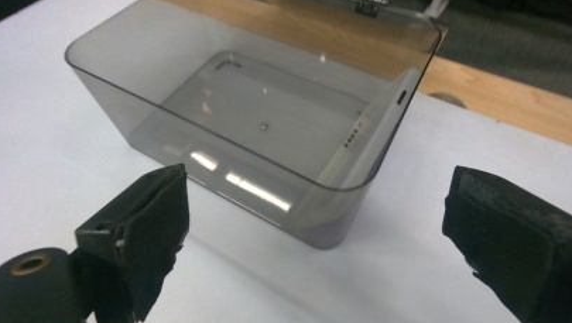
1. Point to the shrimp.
Not visible.
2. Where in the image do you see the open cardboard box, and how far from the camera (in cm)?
Not in this picture.
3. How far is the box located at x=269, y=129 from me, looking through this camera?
29.9 cm.
